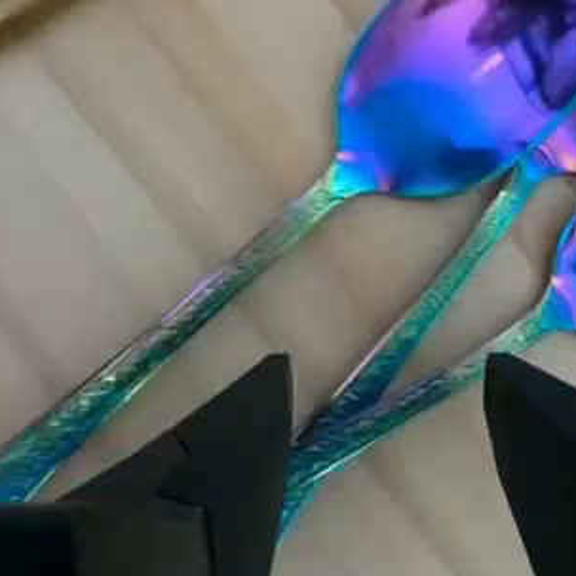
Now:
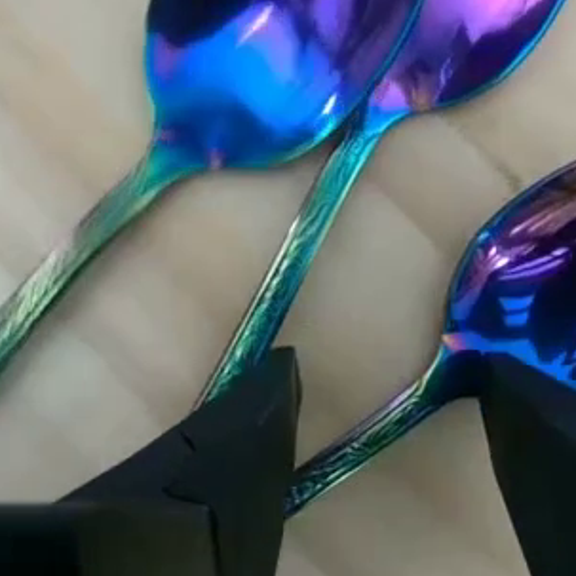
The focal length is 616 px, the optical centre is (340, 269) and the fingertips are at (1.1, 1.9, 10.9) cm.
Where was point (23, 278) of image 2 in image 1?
[210, 267]
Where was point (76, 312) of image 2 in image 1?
[253, 303]
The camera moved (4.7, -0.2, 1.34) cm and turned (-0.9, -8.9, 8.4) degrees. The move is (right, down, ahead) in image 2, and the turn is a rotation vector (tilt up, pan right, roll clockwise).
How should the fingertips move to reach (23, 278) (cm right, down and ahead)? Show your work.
In image 1: (210, 267)
Lens distortion: small
With the camera's turn undone = (210, 267) rotated by (0.9, 8.9, -8.4) degrees = (308, 269)
Shift in x = 308 - 23 = 285 px
Pixels from centre = 308 - 340 = -32 px
Depth = (focal length × move right - pixels from centre × move ahead) / shift = (616 × 4.7 - (-32) × 1.34) / 285 = (2895.2 - (-42.88)) / 285 = 2938.08 / 285 = 10.3 cm
Right of the camera = (x - centre x) × depth / focal length = (23 - 340) × 10.3 / 616 = -5.3 cm
Down from the camera = (y - centre y) × depth / focal length = (278 - 269) × 10.3 / 616 = 0.2 cm
Offset = (right, down, depth) - fingertips = (-5.3, 0.2, 10.3) - (1.1, 1.9, 10.9) = (-6.4, -1.7, -0.6) cm
Between the fingers? no
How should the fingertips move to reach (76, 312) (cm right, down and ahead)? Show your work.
In image 1: (253, 303)
Lens distortion: small
With the camera's turn undone = (253, 303) rotated by (0.9, 8.9, -8.4) degrees = (354, 298)
Shift in x = 354 - 76 = 278 px
Pixels from centre = 354 - 340 = 14 px
Depth = (focal length × move right - pixels from centre × move ahead) / shift = (616 × 4.7 - 14 × 1.34) / 278 = (2895.2 - 18.76) / 278 = 2876.44 / 278 = 10.3 cm
Right of the camera = (x - centre x) × depth / focal length = (76 - 340) × 10.3 / 616 = -4.4 cm
Down from the camera = (y - centre y) × depth / focal length = (312 - 269) × 10.3 / 616 = 0.7 cm
Offset = (right, down, depth) - fingertips = (-4.4, 0.7, 10.3) - (1.1, 1.9, 10.9) = (-5.5, -1.2, -0.6) cm
Between the fingers? no
